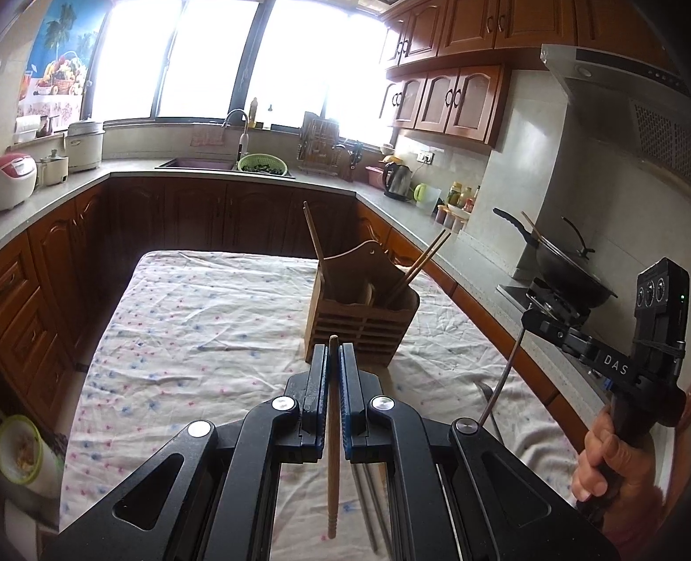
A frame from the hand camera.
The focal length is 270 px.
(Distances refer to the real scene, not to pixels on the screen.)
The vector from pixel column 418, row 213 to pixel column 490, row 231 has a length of 479mm.
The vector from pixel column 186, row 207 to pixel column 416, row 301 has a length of 1334mm.
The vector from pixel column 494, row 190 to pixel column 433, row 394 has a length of 948mm.
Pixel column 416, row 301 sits 381mm from the camera.
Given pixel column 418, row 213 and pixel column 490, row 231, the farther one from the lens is pixel column 418, row 213.
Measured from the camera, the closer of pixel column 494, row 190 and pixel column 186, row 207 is pixel column 494, row 190.
